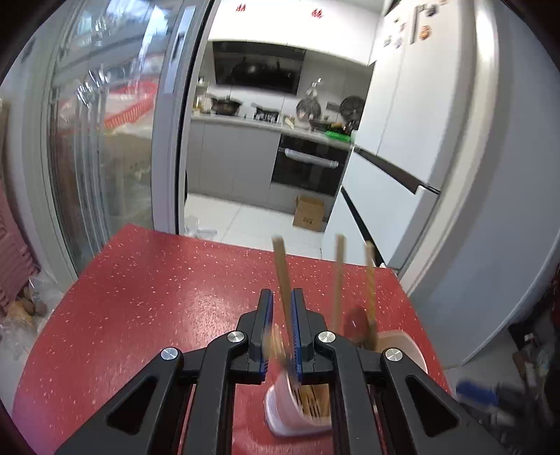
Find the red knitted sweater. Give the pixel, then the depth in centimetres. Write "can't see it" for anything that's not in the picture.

can't see it

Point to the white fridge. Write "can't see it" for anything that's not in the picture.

413,140

